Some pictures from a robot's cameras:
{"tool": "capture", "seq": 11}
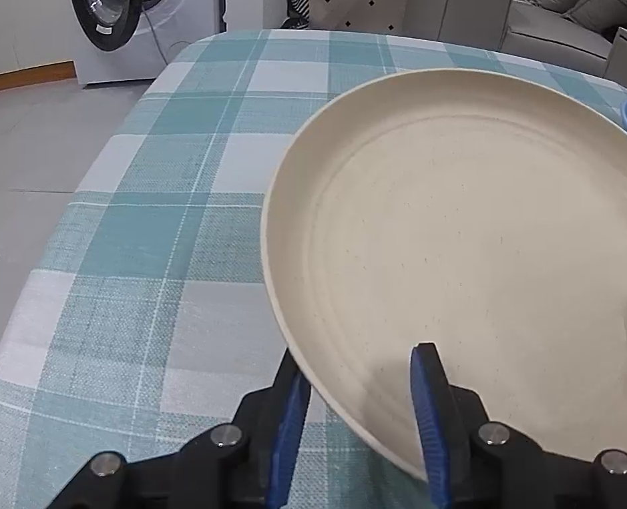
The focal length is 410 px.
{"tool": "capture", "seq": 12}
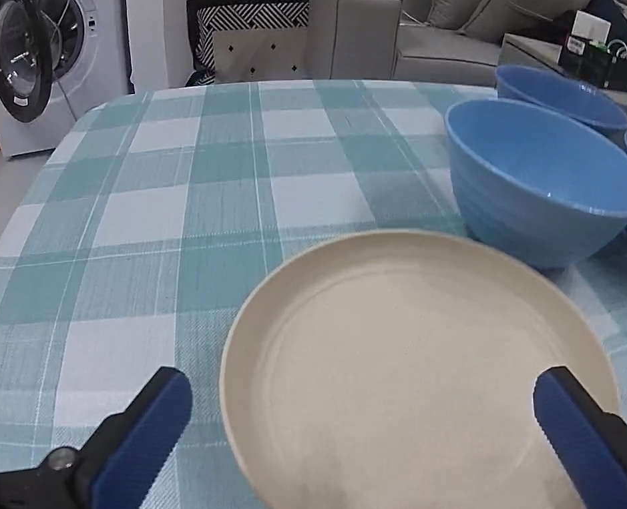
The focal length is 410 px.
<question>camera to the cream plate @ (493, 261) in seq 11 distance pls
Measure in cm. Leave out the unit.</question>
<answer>15</answer>
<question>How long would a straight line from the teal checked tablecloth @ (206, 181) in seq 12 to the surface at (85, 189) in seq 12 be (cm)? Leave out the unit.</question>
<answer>12</answer>
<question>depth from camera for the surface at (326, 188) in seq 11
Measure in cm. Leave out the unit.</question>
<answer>16</answer>
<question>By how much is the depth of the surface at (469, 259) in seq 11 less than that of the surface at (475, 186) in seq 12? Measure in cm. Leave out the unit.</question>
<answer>9</answer>
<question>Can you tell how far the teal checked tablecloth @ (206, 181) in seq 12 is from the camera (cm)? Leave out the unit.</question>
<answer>36</answer>
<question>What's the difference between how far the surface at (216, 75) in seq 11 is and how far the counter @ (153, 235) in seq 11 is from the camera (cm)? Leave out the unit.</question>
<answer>15</answer>
